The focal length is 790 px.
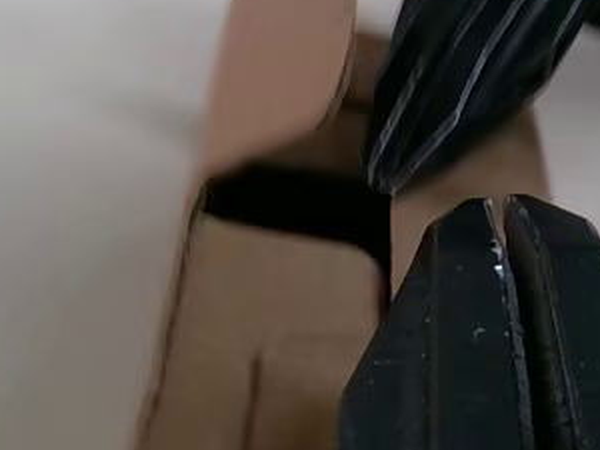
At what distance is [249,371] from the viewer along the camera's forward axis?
0.395 ft

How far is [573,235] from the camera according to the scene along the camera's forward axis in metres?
0.075

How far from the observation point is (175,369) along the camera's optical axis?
0.391ft

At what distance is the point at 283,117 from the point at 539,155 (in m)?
0.050

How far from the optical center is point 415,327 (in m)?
0.068

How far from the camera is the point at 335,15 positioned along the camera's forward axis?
135 millimetres

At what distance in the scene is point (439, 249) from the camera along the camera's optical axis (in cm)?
7.5

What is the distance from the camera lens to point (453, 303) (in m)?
0.068

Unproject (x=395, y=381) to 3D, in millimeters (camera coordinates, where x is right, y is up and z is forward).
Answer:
(8, -12, 64)

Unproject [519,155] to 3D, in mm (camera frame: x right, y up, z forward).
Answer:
(41, 13, 143)

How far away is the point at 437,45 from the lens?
13.5 cm

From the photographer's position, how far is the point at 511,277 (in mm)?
72

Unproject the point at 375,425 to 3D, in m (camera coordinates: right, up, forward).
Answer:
(0.006, -0.015, 0.062)
